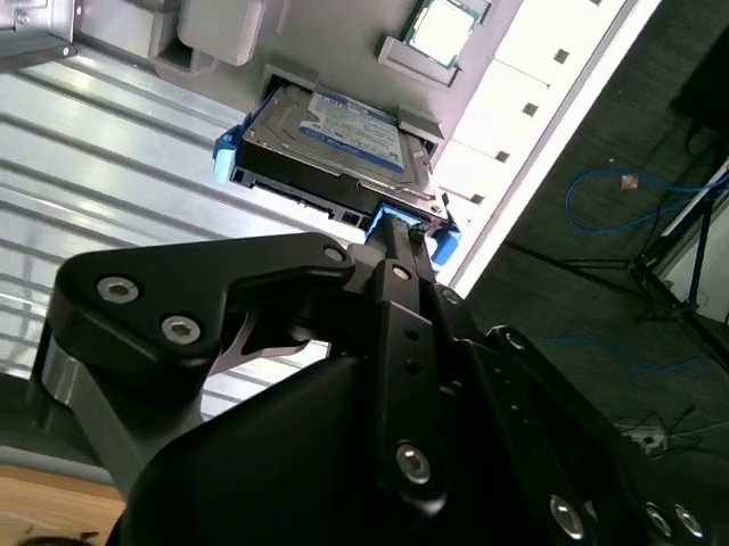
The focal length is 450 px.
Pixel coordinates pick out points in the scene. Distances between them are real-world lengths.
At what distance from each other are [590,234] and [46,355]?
145.3cm

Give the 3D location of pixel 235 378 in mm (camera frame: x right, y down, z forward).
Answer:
(-139, 118, 491)

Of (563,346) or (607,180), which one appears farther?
(563,346)

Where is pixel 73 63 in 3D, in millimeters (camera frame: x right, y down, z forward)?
(-208, -149, 320)

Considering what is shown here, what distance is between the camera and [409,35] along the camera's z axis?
293mm

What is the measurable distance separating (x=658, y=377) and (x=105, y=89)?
6.216 ft

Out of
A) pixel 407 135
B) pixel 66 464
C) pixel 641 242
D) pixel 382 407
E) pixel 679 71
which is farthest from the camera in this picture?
pixel 641 242

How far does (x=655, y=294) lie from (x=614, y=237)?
0.814 feet

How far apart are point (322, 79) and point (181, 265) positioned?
0.883 feet

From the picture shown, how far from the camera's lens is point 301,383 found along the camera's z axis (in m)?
0.08

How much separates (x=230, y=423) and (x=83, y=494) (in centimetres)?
98.7

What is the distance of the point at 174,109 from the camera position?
13.29 inches

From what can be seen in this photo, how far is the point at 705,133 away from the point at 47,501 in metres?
1.71

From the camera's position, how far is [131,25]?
30.7 cm

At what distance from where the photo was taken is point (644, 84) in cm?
110.6

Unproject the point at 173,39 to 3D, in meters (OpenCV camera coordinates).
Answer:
(-0.122, -0.149, 0.287)

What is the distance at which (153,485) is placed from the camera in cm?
5.4

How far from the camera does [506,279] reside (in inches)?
55.76

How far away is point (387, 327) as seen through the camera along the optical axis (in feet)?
0.30

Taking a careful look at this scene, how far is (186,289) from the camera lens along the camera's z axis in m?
0.08

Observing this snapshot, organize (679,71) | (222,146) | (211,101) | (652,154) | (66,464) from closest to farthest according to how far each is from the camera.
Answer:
(222,146) → (211,101) → (66,464) → (679,71) → (652,154)

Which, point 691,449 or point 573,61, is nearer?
point 573,61
